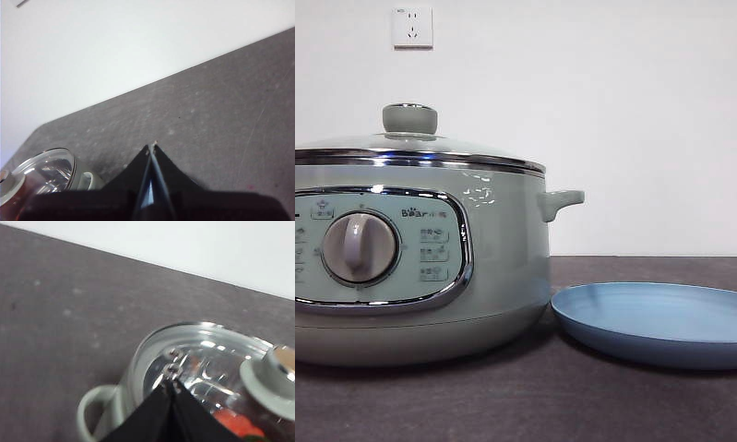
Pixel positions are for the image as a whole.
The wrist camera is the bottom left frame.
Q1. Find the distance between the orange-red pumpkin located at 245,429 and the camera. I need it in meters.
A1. 0.323 m

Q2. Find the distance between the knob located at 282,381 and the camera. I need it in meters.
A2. 0.275 m

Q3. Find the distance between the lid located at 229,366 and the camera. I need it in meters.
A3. 0.410 m

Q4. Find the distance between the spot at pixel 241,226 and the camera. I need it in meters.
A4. 0.836 m

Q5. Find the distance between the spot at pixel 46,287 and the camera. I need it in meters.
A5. 0.616 m

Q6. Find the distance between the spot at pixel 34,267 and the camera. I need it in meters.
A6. 0.655 m

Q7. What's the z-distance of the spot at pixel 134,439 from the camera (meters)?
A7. 0.089 m

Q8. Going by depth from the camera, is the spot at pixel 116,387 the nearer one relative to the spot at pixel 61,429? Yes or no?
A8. yes

